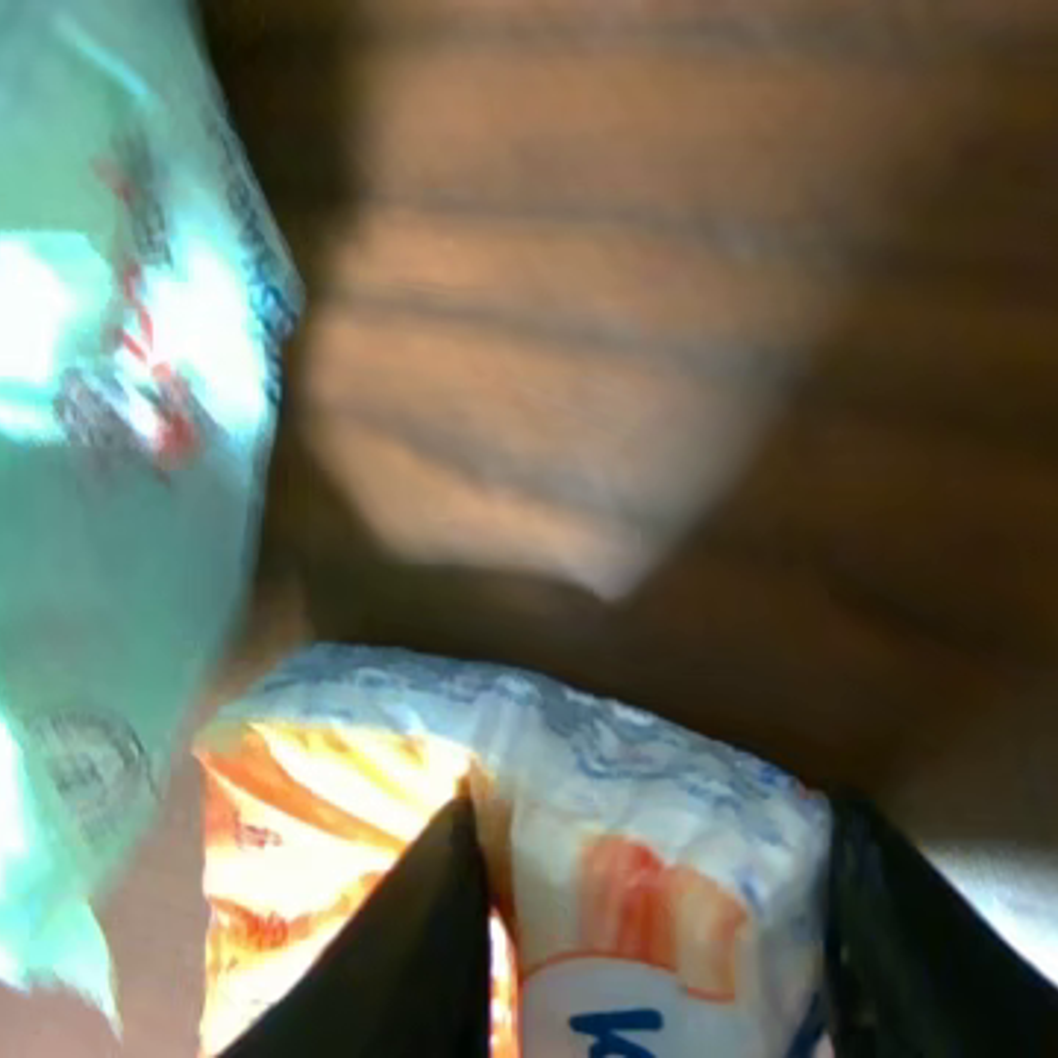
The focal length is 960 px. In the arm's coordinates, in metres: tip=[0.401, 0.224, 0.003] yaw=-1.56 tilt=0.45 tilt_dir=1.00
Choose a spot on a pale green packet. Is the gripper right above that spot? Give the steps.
Pale green packet: pixel (4, 292)
Where the gripper would land: (630, 875)
Gap right in the image ≈ -0.051 m
Gap up in the image ≈ 0.056 m
Image right, in the arm's axes = (cos(yaw), sin(yaw)) = (cos(-1.56), sin(-1.56)) = (0.011, -1.000)
Image up, in the arm's axes = (-sin(yaw), cos(yaw)) = (1.000, 0.011)
Move = gap right * image right + gap up * image up = -0.051 * (0.011, -1.000) + 0.056 * (1.000, 0.011) = (0.055, 0.052) m
New position = tip + move = (0.401, 0.224) + (0.055, 0.052) = (0.456, 0.276) m
Distance to move = sqrt(0.055^2 + 0.052^2) = 0.076 m
Lined up (within 0.02 m)? 0.076 >= 0.02, so no
